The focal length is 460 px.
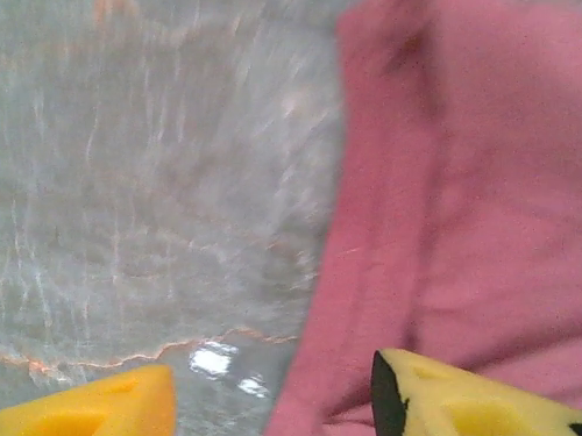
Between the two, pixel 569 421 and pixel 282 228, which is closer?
pixel 569 421

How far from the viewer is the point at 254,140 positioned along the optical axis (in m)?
0.161

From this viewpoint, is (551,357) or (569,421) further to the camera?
(551,357)

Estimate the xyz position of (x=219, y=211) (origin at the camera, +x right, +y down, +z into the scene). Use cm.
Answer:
(-2.6, -0.3, 16.6)

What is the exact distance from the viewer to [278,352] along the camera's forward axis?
16.7 centimetres

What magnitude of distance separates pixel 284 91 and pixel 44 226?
0.361 ft

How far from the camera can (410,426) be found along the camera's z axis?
0.224ft

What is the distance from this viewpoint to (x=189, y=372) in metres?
0.173

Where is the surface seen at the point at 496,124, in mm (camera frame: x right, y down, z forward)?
(65, -30, 148)

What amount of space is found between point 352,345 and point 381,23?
4.31 inches

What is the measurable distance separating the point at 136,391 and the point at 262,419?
0.355ft

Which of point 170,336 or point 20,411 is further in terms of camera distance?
point 170,336

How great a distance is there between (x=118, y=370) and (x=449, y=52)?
0.550ft

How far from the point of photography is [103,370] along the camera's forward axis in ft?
0.590

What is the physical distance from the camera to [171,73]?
0.164 m

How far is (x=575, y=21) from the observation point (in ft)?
0.464

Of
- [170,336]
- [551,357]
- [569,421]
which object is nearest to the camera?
[569,421]

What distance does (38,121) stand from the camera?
17.5 cm

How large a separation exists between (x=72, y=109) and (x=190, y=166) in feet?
0.177

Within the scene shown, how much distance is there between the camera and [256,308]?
16.7 centimetres

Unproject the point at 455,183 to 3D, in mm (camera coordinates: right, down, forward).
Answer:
(53, -11, 151)

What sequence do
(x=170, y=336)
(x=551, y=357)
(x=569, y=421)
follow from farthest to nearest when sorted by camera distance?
(x=170, y=336) → (x=551, y=357) → (x=569, y=421)

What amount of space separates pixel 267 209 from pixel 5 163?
0.111 meters
